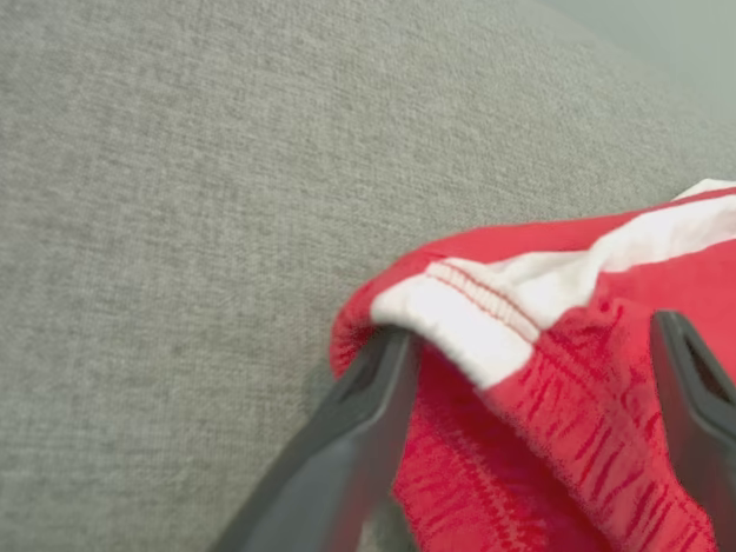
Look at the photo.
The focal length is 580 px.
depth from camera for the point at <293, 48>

17.0 centimeters

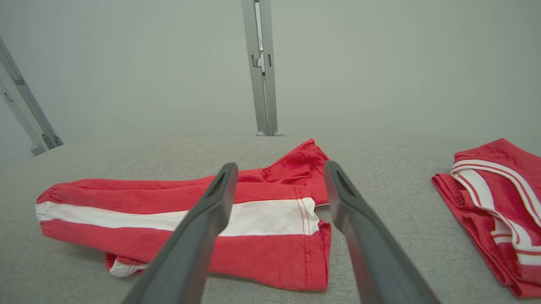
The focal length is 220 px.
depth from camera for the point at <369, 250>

6.5 centimeters

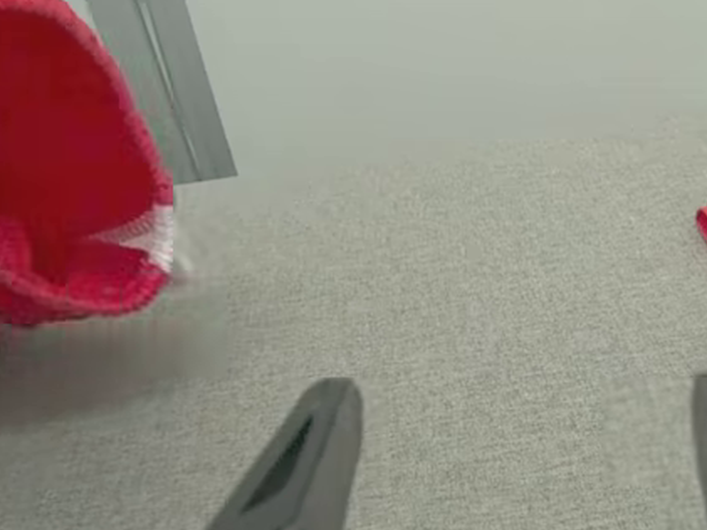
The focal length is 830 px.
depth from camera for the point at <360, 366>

30.1 centimeters

